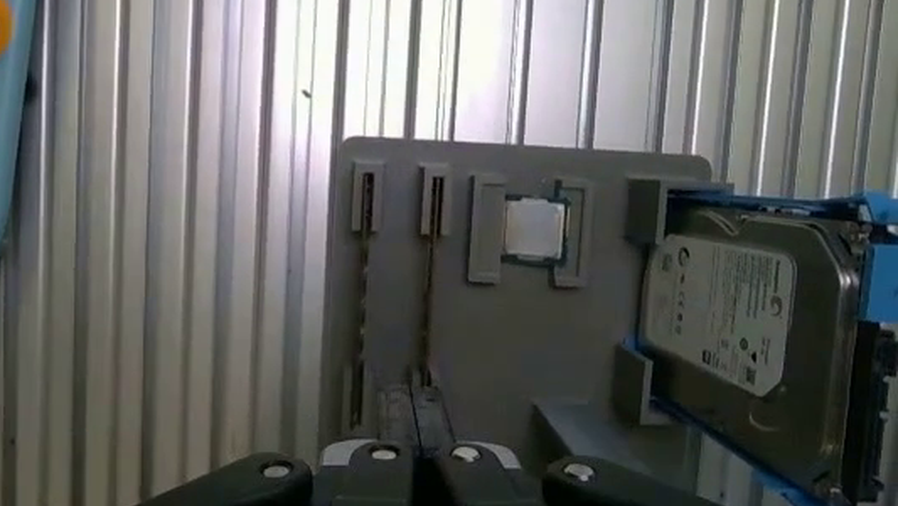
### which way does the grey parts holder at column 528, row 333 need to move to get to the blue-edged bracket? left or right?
right

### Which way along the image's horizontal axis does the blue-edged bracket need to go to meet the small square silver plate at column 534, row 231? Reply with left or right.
left

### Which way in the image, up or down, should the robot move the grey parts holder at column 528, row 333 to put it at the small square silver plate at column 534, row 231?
up

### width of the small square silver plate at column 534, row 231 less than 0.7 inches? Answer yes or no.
no

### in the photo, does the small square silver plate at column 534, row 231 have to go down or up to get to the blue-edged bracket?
down

